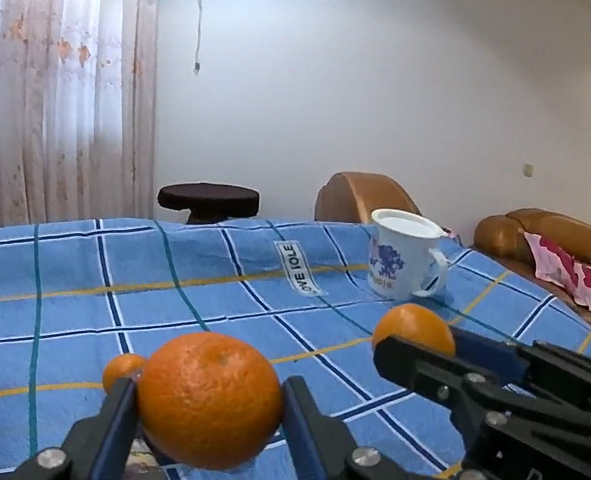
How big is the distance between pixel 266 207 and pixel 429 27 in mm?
1876

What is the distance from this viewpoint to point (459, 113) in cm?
251.2

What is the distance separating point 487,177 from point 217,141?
2.04 meters

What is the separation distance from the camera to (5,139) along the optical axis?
3.440ft

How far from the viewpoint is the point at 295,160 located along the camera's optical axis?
2.58 metres

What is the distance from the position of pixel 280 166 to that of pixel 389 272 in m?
2.20

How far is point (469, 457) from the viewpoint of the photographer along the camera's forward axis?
87 mm

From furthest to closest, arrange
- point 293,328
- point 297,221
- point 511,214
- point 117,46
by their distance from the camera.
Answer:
point 511,214 > point 117,46 > point 297,221 > point 293,328

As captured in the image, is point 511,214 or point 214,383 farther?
point 511,214

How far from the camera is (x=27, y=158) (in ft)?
3.97

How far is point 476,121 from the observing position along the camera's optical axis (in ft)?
8.30

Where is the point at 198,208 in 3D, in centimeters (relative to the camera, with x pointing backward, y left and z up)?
(-208.5, 54.5, 18.5)

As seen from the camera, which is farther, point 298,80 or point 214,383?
point 298,80

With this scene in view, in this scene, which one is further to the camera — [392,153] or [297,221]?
[392,153]

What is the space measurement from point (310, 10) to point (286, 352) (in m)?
2.63

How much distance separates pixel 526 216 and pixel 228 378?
9.568ft

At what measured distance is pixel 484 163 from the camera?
102.68 inches

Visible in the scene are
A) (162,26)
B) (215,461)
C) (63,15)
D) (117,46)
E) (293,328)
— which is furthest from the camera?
(162,26)

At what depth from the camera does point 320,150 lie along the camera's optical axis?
2.57 meters

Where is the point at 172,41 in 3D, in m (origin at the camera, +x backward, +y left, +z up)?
(-2.308, 0.781, 1.446)

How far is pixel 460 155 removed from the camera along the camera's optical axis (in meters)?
2.59

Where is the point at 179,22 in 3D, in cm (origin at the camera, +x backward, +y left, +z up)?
(-227.9, 72.0, 159.1)

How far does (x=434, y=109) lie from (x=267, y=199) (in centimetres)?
141.9
